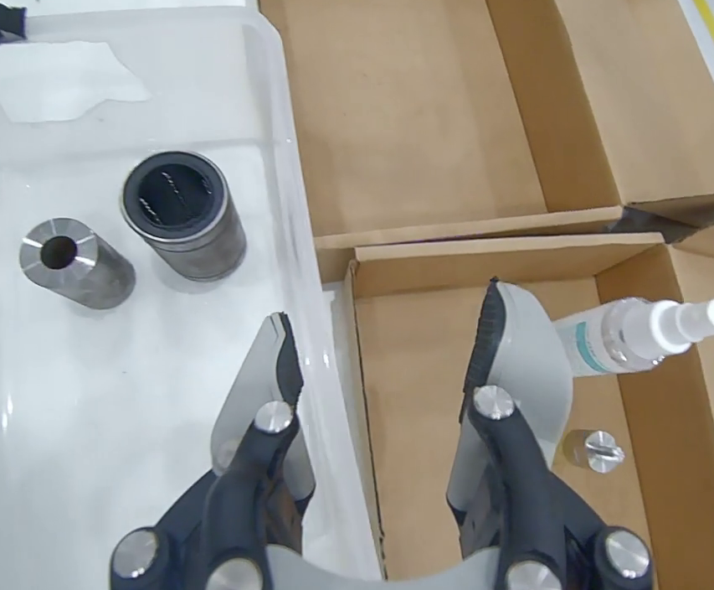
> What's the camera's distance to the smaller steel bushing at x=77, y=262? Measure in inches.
The depth of the smaller steel bushing at x=77, y=262 is 8.6 in.
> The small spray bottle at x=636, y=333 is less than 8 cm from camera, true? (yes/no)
No
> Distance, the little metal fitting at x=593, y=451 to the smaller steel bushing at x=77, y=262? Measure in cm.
The estimated distance from the smaller steel bushing at x=77, y=262 to the little metal fitting at x=593, y=451 is 30.6 cm.
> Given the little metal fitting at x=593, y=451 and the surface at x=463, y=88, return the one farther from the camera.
Ranking the little metal fitting at x=593, y=451 and the surface at x=463, y=88 by depth, the farther comes out as the surface at x=463, y=88.
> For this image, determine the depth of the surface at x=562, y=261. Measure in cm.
From where the picture was taken, the surface at x=562, y=261 is about 25.7 cm away.
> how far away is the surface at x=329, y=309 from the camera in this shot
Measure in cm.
The surface at x=329, y=309 has a depth from the camera of 27.8 cm.
